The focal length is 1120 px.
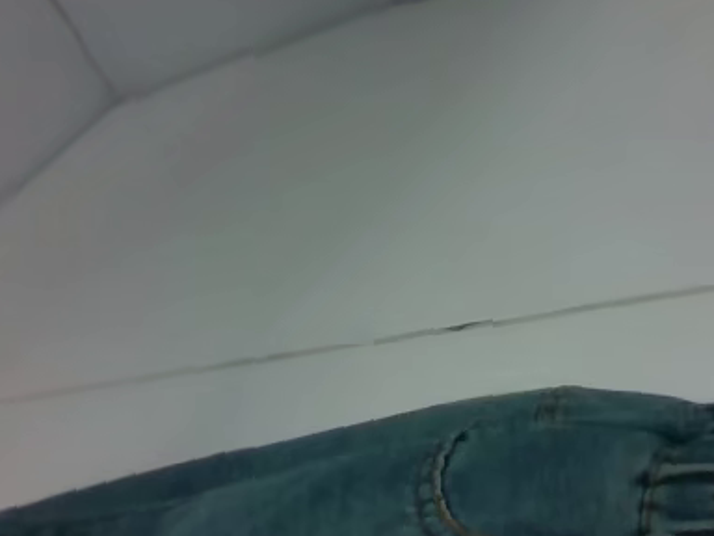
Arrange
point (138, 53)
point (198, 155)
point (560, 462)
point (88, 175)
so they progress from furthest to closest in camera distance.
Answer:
point (138, 53)
point (88, 175)
point (198, 155)
point (560, 462)

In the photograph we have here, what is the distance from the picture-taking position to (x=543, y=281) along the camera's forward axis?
519 millimetres

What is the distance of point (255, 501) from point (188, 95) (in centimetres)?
84.5

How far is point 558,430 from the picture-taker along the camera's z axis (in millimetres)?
345

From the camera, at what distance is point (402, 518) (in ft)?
1.142

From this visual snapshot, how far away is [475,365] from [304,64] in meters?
0.652

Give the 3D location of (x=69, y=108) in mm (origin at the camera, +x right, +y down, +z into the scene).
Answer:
(-318, -176, 1272)

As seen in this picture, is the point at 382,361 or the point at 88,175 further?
the point at 88,175

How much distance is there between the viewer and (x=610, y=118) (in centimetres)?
64.3

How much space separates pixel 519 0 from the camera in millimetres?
922

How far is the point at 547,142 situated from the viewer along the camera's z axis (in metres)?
0.657

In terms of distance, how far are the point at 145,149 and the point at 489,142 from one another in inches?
19.33

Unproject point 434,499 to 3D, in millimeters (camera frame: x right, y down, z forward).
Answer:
(24, 72, 346)

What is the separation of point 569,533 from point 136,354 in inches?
16.77

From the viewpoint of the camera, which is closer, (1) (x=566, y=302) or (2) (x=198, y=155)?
(1) (x=566, y=302)

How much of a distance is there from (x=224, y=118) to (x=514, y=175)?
0.480 metres

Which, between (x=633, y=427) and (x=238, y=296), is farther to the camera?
(x=238, y=296)

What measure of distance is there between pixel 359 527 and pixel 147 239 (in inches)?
21.23

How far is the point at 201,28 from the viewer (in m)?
1.214

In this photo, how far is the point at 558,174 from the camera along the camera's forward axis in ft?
2.010

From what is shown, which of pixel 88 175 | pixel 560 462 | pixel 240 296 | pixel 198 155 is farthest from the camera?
pixel 88 175

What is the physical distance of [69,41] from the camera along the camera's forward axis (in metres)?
1.282

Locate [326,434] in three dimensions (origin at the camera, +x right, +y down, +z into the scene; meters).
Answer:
(-0.012, 0.068, 0.454)
